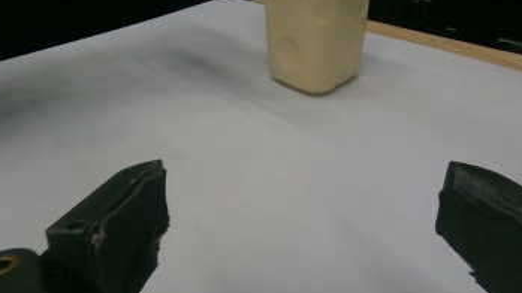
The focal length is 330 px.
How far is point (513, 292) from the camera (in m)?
0.07
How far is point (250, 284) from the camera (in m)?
0.18
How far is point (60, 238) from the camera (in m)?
0.06
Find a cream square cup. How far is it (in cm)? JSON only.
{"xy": [316, 30], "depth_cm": 28.8}
